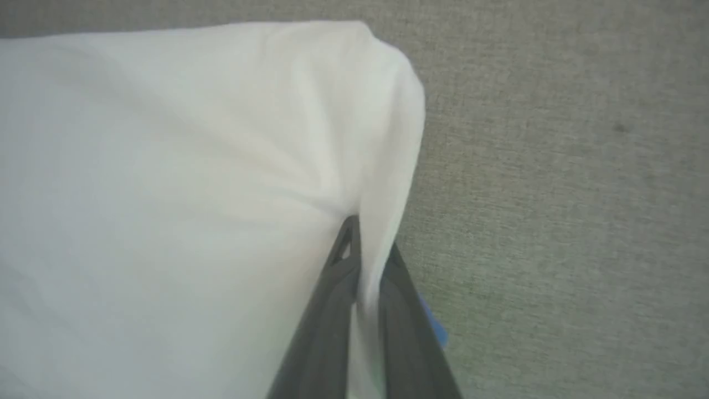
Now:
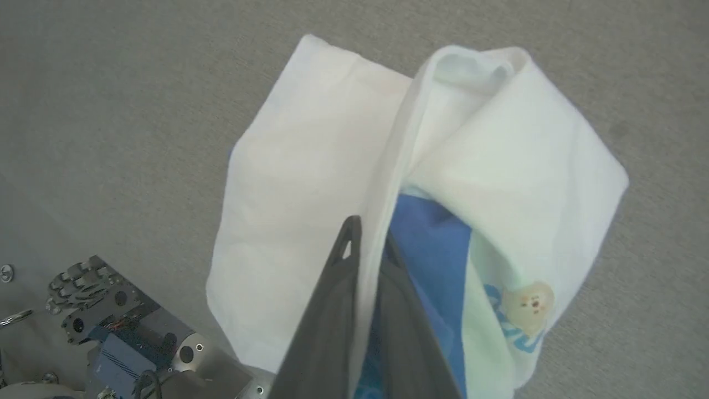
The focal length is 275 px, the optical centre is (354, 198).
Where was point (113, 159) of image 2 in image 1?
out of view
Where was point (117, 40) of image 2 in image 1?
out of view
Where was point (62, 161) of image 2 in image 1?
out of view
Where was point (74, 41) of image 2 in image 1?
out of view
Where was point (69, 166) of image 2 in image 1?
out of view
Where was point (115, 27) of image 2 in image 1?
out of view
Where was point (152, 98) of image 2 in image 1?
out of view
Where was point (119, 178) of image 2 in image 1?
out of view
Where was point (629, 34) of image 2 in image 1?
out of view
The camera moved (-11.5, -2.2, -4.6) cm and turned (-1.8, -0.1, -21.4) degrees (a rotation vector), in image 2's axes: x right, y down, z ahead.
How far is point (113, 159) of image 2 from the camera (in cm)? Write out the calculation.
Match in image 1: out of view, so can't triangulate
Estimated depth ≈ 21.6 cm
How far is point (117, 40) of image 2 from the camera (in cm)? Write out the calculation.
Match in image 1: out of view, so can't triangulate
Estimated depth ≈ 22.1 cm
